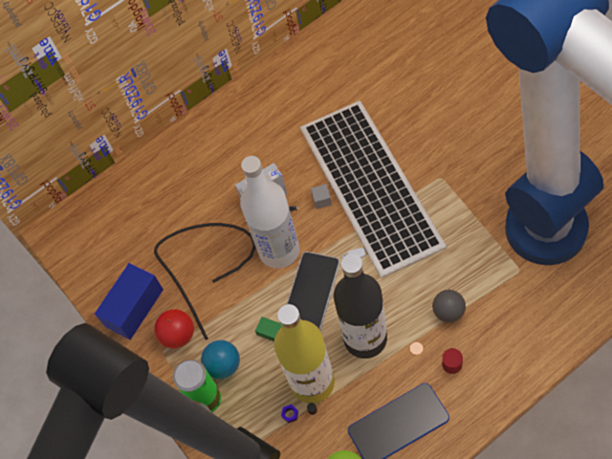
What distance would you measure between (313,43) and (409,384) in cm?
75.1

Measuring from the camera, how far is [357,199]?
176.1 cm

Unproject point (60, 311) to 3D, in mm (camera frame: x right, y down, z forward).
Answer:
(-719, 240, 2808)

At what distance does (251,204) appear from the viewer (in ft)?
5.11

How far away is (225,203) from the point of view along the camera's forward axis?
1812mm

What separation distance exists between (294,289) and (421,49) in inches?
22.67

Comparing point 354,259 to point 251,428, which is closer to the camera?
point 354,259

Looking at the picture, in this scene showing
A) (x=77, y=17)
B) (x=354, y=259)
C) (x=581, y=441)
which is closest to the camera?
(x=354, y=259)

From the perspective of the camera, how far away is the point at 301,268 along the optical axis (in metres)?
1.72

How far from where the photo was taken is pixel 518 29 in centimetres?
123.0

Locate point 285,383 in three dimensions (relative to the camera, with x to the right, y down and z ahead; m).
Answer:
(-0.035, 0.263, 1.631)

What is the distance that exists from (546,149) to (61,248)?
3.010ft

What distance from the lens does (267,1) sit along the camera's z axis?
1.85 meters

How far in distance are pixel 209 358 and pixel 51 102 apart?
0.52 m

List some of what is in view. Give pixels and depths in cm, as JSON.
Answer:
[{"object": "keyboard", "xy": [372, 189], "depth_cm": 176.6}, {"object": "bottle", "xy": [303, 357], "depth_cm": 143.4}]

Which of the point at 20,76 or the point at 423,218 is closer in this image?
the point at 20,76

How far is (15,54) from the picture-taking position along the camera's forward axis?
1530mm

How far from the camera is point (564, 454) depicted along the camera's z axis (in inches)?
96.25
